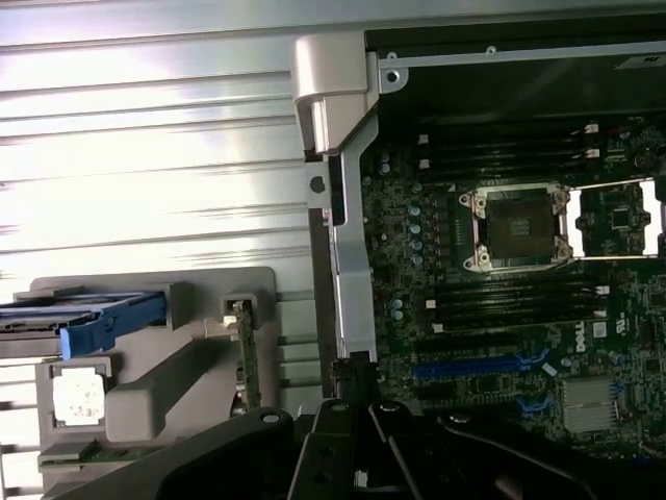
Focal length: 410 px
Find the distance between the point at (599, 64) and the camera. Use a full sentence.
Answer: Relative to the camera, the point at (599, 64) sits at a depth of 24.5 cm.
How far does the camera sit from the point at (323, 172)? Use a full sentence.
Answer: The point at (323, 172) sits 21.7 cm from the camera.
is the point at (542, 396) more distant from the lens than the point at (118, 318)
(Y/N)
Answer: Y
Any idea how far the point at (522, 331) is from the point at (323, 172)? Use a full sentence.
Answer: From the point at (522, 331) to the point at (323, 172) it is 24.8 cm.
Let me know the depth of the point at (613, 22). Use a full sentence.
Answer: From the lens, the point at (613, 22) is about 21.0 cm away.
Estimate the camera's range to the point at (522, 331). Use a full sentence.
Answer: The camera's distance to the point at (522, 331) comes out to 35.8 cm.
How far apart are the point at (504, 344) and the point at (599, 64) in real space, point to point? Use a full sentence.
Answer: From the point at (504, 344) to the point at (599, 64) it is 22.3 cm.
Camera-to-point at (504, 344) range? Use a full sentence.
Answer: The point at (504, 344) lies at roughly 35.6 cm from the camera.
